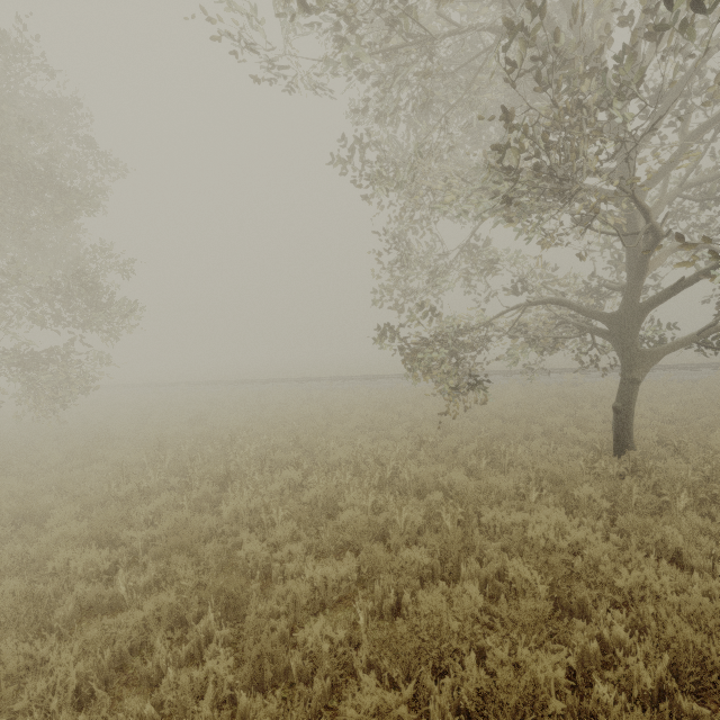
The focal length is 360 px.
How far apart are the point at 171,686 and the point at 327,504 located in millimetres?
4033

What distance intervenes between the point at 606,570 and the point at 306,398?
17537 mm

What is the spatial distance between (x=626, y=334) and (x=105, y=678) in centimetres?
1078

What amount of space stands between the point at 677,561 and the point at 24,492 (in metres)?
13.4

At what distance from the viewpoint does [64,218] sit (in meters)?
11.4

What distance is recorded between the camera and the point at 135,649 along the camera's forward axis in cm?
432

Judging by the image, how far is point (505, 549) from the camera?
19.0ft

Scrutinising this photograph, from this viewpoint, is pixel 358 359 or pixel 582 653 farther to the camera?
pixel 358 359

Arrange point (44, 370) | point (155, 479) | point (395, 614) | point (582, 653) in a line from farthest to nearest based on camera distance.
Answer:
1. point (44, 370)
2. point (155, 479)
3. point (395, 614)
4. point (582, 653)

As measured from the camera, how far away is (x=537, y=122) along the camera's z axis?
5086 millimetres

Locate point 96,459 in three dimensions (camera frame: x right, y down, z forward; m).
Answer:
(-8.16, 3.08, 11.14)

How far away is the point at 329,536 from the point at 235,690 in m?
2.63

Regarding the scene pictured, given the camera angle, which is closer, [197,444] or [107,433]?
[197,444]

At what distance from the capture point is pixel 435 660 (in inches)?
143

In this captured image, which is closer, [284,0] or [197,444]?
[284,0]

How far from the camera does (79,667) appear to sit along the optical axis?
11.6 ft

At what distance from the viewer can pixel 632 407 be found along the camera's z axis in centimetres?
833

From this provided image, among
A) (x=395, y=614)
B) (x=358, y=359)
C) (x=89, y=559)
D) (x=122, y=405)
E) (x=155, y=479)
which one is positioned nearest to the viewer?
(x=395, y=614)

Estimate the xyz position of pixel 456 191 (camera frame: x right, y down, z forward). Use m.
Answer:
(2.08, -3.63, 7.77)

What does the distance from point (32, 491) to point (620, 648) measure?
38.2 ft

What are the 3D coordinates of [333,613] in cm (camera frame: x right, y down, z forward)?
(-35, 338, 479)

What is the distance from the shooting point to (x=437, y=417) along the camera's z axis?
14.1 meters

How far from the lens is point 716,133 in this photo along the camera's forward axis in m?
7.97
